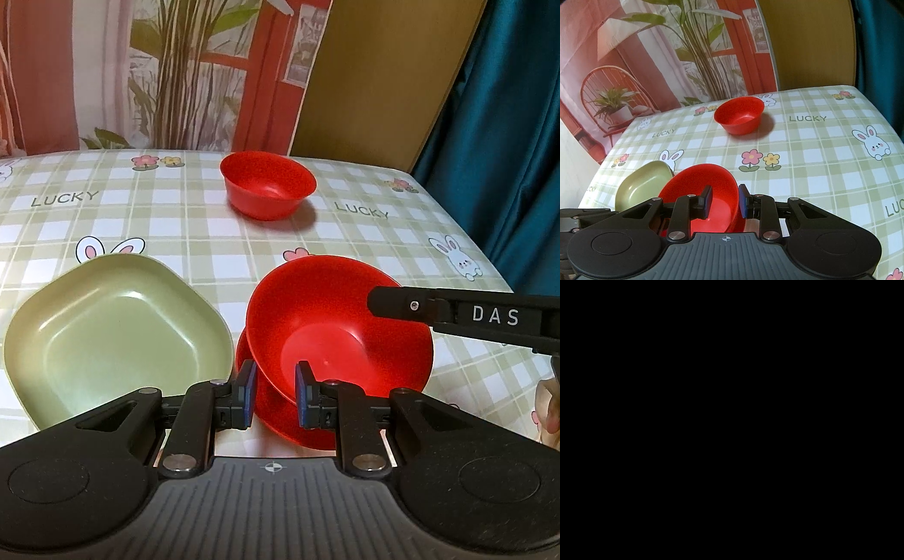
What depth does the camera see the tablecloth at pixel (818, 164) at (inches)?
10.2

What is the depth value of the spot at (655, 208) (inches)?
2.9

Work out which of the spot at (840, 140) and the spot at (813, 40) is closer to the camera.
spot at (840, 140)

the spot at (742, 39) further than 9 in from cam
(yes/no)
Yes.

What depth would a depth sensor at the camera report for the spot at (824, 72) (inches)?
17.1

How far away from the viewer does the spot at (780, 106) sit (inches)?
16.4

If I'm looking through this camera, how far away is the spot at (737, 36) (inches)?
15.9

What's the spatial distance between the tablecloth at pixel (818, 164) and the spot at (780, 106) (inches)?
8.5

